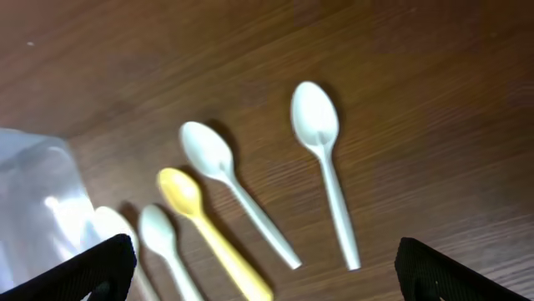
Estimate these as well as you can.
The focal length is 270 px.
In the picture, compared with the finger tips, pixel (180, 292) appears lower.
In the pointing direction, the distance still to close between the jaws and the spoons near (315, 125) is 158 mm.
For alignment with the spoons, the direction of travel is right.
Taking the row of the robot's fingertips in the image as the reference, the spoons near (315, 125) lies above it.
